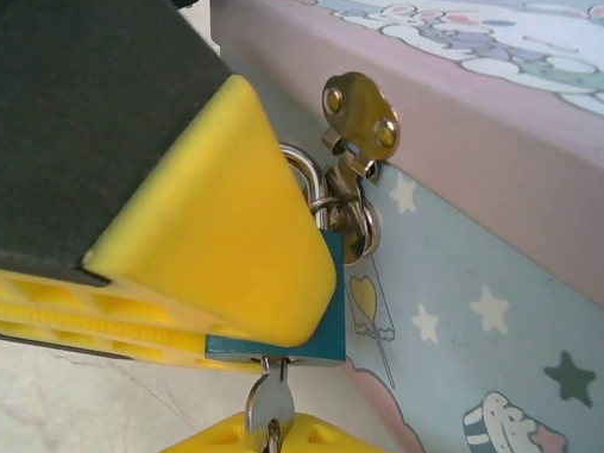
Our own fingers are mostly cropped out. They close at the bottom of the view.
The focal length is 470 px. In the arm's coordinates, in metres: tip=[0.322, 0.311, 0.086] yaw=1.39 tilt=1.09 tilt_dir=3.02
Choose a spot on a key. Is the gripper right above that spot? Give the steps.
Key: at (270, 404)
Spot straight below the gripper: (271, 441)
Gap right in the image ≈ 0.001 m
Gap up in the image ≈ 0.002 m
Image right, in the arm's axes = (cos(yaw), sin(yaw)) = (cos(1.39), sin(1.39)) = (0.180, 0.984)
Image up, in the arm's axes = (-sin(yaw), cos(yaw)) = (-0.984, 0.180)
Move = gap right × image right + gap up × image up = 0.001 × (0.180, 0.984) + 0.002 × (-0.984, 0.180) = (-0.002, 0.001) m
New position = tip + move = (0.322, 0.311) + (-0.002, 0.001) = (0.320, 0.312) m
Distance to move = √((-0.002)² + 0.001²) = 0.002 m
Lined up (within 0.02 m)? 0.002 < 0.02, so yes
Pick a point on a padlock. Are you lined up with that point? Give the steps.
Padlock: at (331, 325)
Spot straight below the gripper: (271, 441)
Gap right in the image ≈ 0.013 m
Gap up in the image ≈ 0.013 m
Image right, in the arm's axes = (cos(yaw), sin(yaw)) = (cos(1.39), sin(1.39)) = (0.180, 0.984)
Image up, in the arm's axes = (-sin(yaw), cos(yaw)) = (-0.984, 0.180)
Move = gap right × image right + gap up × image up = 0.013 × (0.180, 0.984) + 0.013 × (-0.984, 0.180) = (-0.010, 0.015) m
New position = tip + move = (0.322, 0.311) + (-0.010, 0.015) = (0.312, 0.326) m
Distance to move = √((-0.010)² + 0.015²) = 0.018 m
Lined up (within 0.02 m)? 0.018 < 0.02, so yes
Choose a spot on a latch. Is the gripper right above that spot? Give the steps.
Latch: at (363, 114)
Spot straight below the gripper: (271, 441)
Gap right in the image ≈ 0.022 m
Gap up in the image ≈ 0.047 m
Image right, in the arm's axes = (cos(yaw), sin(yaw)) = (cos(1.39), sin(1.39)) = (0.180, 0.984)
Image up, in the arm's axes = (-sin(yaw), cos(yaw)) = (-0.984, 0.180)
Move = gap right × image right + gap up × image up = 0.022 × (0.180, 0.984) + 0.047 × (-0.984, 0.180) = (-0.042, 0.030) m
New position = tip + move = (0.322, 0.311) + (-0.042, 0.030) = (0.280, 0.341) m
Distance to move = √((-0.042)² + 0.030²) = 0.052 m
Lined up (within 0.02 m)? 0.052 ≥ 0.02, so no
